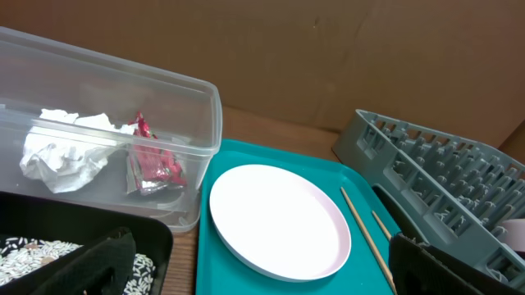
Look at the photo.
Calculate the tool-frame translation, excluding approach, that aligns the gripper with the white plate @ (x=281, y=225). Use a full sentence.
It's 23 mm to the right and 168 mm down in the gripper's frame.
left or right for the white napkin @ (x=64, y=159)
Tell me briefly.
Left!
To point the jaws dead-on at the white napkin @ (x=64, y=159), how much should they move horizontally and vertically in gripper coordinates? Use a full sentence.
It's 184 mm to the left and 45 mm down in the gripper's frame.
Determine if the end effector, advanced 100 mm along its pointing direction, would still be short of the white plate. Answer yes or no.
yes
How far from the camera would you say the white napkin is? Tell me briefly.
244 mm from the camera.
